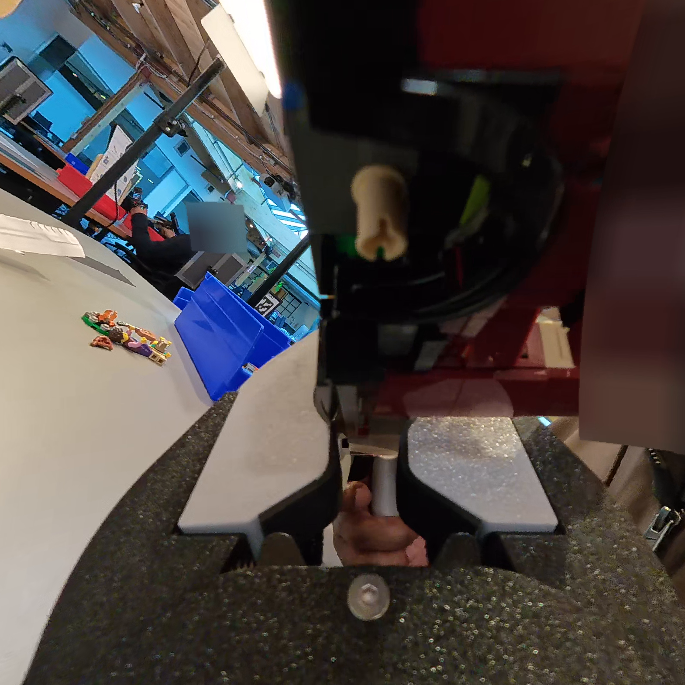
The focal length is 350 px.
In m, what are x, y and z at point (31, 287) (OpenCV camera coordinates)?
(-0.274, -0.048, 0.341)

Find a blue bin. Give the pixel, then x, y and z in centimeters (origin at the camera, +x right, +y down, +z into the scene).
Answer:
(224, 342), at (-14.7, 0.1, 46.3)

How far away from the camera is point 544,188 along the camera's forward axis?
0.049m

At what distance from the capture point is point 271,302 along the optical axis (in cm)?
314.9

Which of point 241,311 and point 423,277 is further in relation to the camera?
point 241,311

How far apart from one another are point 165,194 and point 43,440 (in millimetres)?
6031

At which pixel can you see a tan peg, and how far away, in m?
(378, 215), 0.053 m

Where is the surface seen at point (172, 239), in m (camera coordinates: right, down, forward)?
(-0.948, -0.575, 2.111)

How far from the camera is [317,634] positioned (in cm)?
4.5

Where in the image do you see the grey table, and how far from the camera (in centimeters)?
(33,437), 18.4 centimeters

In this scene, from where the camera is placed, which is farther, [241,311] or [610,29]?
[241,311]

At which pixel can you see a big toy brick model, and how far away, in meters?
(473,210), 0.052 meters

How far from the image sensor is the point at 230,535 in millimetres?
62

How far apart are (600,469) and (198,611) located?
292 mm

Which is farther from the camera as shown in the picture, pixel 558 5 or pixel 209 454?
pixel 209 454

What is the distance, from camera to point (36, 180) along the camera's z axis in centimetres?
173.4

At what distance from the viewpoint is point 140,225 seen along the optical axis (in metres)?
2.219

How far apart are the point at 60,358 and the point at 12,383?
0.061 metres

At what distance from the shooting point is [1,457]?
16.1 cm

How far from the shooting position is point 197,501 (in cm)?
6.8

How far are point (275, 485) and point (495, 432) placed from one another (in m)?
0.050
